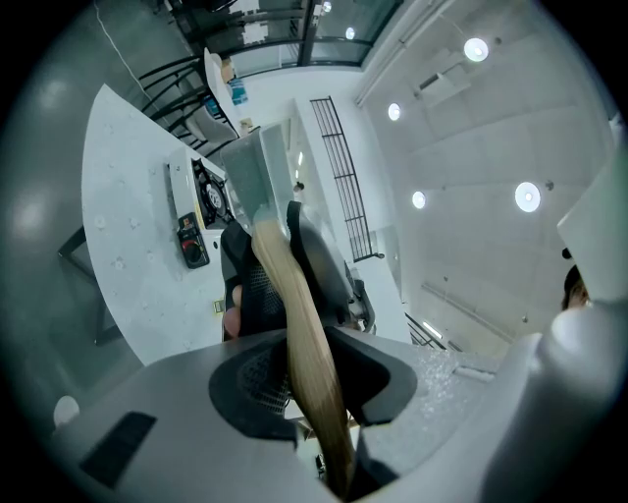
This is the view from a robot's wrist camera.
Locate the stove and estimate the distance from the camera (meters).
(209,196), 0.40m

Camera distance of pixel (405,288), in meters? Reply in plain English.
Pixel (405,288) is at a depth of 5.72m.

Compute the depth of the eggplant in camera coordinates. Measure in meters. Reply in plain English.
This photo doesn't show any eggplant.

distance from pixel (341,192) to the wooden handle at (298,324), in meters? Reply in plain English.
The real-world distance between pixel (341,192) and the wooden handle at (298,324) is approximately 5.25m.

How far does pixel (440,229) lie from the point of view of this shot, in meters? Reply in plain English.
Measured from the camera, pixel (440,229) is 3.90m away.

